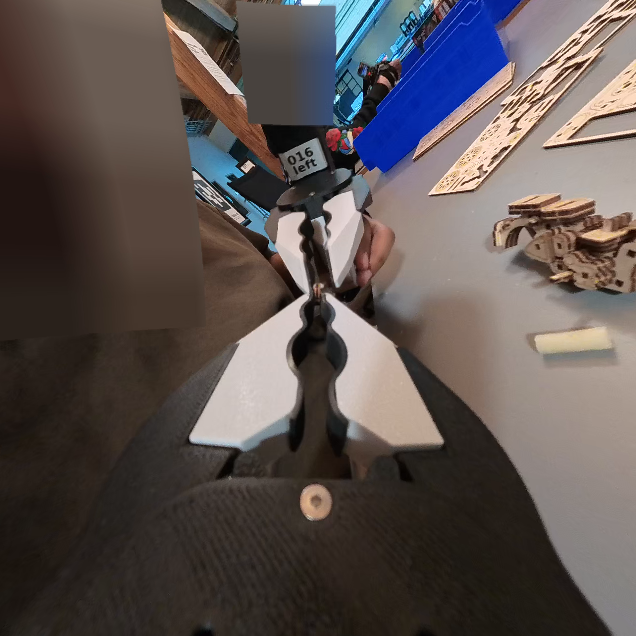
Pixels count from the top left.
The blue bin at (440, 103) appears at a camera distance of 50 cm.
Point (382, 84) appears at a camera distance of 113 cm.
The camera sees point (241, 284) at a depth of 25 cm.
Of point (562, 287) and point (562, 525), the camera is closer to point (562, 525).
